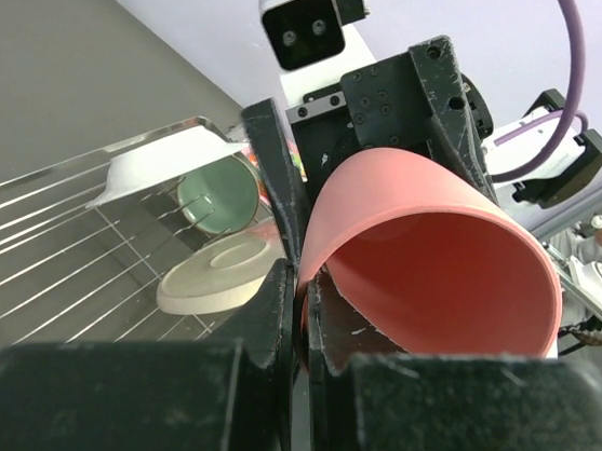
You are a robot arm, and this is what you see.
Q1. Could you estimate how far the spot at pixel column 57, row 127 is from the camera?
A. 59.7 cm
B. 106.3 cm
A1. A

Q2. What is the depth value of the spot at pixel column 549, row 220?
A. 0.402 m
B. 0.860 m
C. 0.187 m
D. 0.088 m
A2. B

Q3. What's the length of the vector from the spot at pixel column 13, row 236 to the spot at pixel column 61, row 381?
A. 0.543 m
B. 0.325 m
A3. A

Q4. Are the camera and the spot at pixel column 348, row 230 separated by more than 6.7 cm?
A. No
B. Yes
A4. B

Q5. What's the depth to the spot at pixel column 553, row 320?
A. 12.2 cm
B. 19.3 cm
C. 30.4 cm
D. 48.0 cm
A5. A

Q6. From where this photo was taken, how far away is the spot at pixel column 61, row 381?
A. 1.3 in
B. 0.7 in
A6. A

